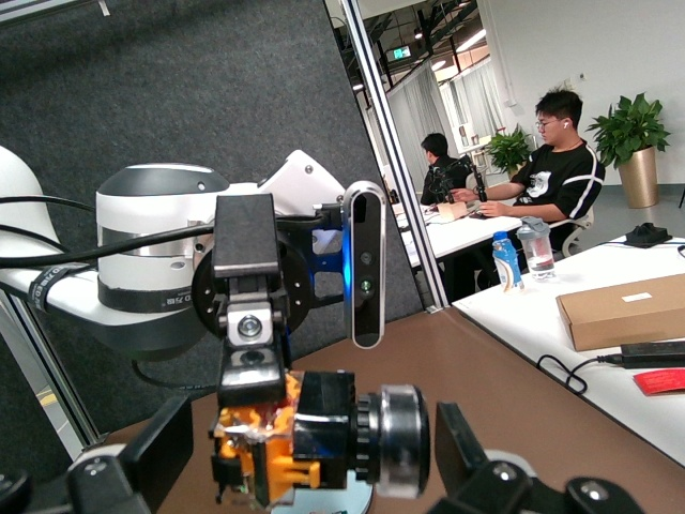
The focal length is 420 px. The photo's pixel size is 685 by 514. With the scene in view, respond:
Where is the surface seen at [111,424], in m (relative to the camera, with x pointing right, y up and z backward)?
(-0.732, -0.520, -1.287)

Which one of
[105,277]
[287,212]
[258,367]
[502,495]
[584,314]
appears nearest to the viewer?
[502,495]

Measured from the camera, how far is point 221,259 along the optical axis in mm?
227

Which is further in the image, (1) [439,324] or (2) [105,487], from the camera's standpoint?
(1) [439,324]

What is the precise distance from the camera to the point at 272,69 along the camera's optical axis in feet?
4.18

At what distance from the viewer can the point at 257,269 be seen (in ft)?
0.74

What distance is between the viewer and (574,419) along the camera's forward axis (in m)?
0.72

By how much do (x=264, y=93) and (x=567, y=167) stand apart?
1.85 meters

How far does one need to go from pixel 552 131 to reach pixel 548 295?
1571 millimetres

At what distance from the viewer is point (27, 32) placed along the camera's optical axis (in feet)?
3.77

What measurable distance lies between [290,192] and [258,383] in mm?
197

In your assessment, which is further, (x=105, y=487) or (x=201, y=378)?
(x=201, y=378)

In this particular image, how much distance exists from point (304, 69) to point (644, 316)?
3.677 ft

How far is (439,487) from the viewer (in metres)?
0.67

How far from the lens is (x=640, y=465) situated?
23.44 inches

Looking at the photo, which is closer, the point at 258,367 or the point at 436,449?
the point at 436,449

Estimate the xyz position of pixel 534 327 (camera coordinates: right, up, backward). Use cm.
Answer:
(48.2, -17.4, -105.0)

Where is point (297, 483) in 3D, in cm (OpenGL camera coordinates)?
(-1.9, -9.1, -16.6)

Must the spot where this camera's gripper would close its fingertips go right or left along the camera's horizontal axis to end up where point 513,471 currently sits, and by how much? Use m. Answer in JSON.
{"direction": "right", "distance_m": 0.053}

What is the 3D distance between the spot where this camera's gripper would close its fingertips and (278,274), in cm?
8.7

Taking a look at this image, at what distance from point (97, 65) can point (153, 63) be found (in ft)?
0.50

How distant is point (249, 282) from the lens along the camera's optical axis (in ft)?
0.74

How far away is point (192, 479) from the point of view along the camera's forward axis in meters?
0.92

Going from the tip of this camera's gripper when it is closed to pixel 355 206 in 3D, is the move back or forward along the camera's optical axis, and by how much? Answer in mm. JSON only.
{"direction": "forward", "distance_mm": 128}

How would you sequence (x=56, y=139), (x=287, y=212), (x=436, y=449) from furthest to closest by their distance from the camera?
(x=56, y=139)
(x=287, y=212)
(x=436, y=449)

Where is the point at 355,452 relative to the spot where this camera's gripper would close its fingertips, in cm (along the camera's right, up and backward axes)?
(1.5, -1.8, -0.1)

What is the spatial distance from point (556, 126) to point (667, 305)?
71.03 inches
